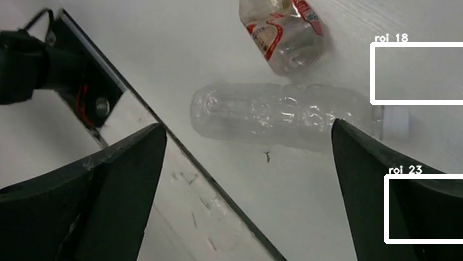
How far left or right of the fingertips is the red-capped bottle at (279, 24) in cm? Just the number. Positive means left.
-2.5
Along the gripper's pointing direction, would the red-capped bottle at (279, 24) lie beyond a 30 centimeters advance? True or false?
False
